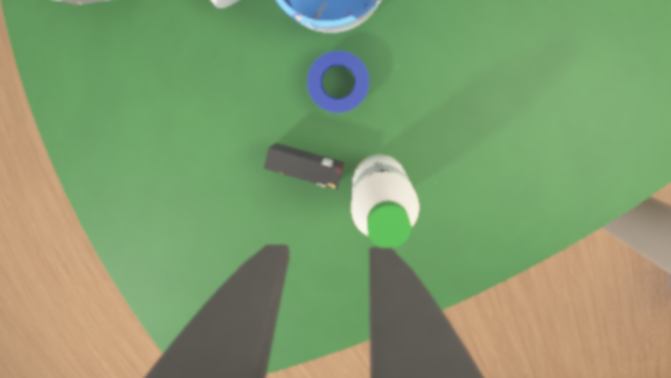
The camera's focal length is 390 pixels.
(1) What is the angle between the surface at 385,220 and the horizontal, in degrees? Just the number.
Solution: 0
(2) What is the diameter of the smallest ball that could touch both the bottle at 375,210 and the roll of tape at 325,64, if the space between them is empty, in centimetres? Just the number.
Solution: 5.0
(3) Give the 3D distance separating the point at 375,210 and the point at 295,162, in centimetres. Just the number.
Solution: 12.0
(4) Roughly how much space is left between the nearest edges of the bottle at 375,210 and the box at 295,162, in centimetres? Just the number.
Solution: 1.2
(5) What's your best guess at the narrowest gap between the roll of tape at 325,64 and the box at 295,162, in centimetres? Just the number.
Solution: 4.5
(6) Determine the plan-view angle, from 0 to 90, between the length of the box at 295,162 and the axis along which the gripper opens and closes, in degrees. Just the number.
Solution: 15
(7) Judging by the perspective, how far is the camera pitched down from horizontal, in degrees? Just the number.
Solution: 75
